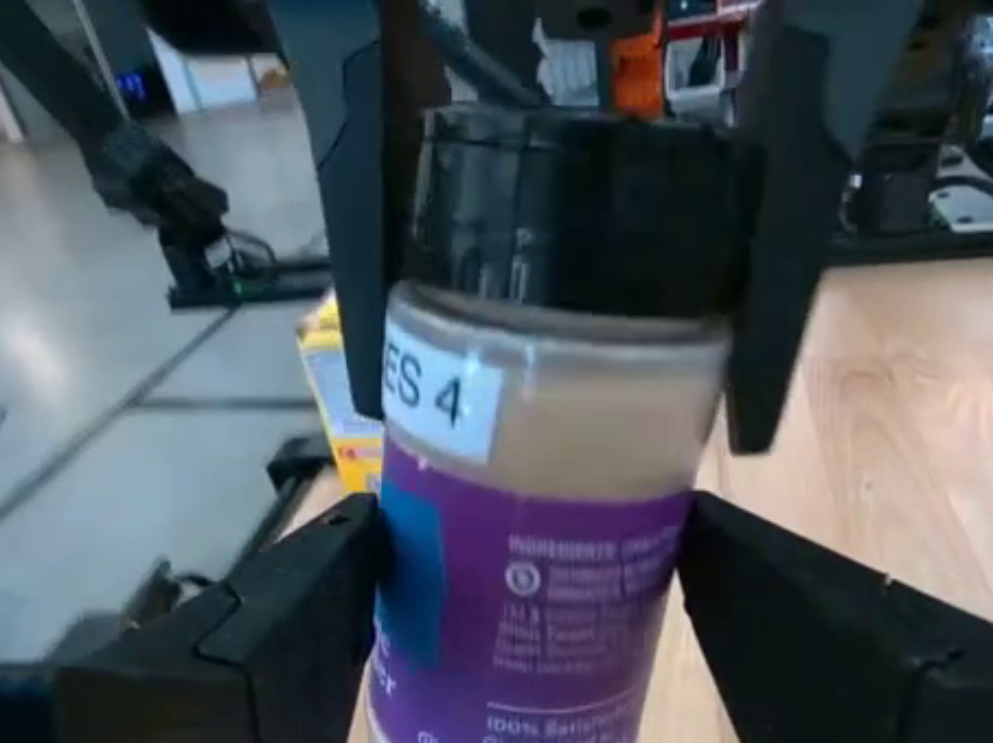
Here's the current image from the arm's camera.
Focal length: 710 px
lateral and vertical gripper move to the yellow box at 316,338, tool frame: left 70 millimetres; down 27 millimetres
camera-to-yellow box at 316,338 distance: 302 millimetres
